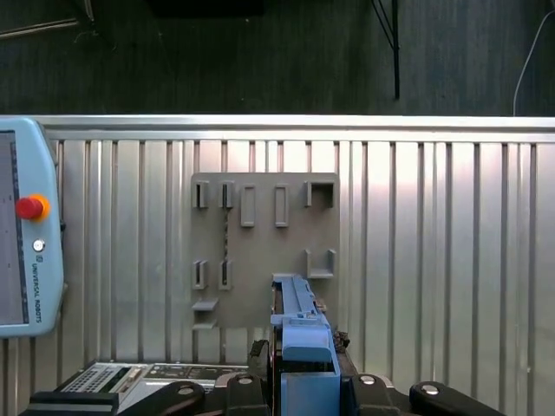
What's the z-distance of the teach pendant at (26, 234) from the camera?
I'd say 17.7 in.
Range to the point at (439, 91)?
Somewhere near 50.9 in.
How far away from the viewer does the point at (123, 164) sit?
About 19.2 in from the camera.
Where along the depth axis is the point at (168, 27), counting from the camera?
About 51.6 in.
